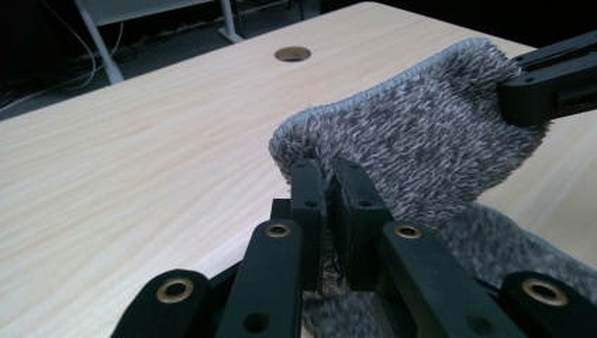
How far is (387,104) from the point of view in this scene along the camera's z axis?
11.7 cm

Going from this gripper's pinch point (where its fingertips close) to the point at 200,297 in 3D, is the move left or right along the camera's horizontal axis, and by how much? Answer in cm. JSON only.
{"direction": "left", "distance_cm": 2.7}

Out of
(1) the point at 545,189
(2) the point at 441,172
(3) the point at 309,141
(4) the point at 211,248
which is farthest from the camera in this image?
(1) the point at 545,189

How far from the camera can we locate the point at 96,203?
9.30 inches

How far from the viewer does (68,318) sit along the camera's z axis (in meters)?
0.176

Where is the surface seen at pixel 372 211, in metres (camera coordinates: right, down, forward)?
(0.018, 0.010, 0.075)

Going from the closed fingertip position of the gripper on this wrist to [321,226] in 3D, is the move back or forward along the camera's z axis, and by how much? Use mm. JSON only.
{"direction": "back", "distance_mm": 37}

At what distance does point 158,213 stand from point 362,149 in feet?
0.583

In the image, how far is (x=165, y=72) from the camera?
1.272 feet

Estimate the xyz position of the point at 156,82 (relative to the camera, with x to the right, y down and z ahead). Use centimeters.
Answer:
(-17.3, -10.6, 37.1)

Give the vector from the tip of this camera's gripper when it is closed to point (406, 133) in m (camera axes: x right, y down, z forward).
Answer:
(0.034, -0.022, 0.010)

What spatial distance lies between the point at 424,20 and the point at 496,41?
0.115 m

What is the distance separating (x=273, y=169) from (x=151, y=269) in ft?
0.380

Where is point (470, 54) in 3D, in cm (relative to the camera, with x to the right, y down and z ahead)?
(7.8, -5.2, 13.7)

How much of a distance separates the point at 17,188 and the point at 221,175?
169 mm

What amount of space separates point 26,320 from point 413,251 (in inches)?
8.85

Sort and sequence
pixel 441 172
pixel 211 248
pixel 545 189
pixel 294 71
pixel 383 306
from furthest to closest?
pixel 294 71, pixel 545 189, pixel 211 248, pixel 441 172, pixel 383 306

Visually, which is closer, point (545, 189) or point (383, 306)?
point (383, 306)

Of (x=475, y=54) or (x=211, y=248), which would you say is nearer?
(x=475, y=54)

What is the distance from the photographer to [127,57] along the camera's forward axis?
5.963 ft

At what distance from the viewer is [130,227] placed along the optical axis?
0.220 meters

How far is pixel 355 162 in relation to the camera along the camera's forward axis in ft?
0.330

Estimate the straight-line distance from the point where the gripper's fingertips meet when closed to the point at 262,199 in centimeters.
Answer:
12.8

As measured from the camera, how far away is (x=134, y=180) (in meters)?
0.253

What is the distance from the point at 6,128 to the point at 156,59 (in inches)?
65.94

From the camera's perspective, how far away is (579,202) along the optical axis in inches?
8.86
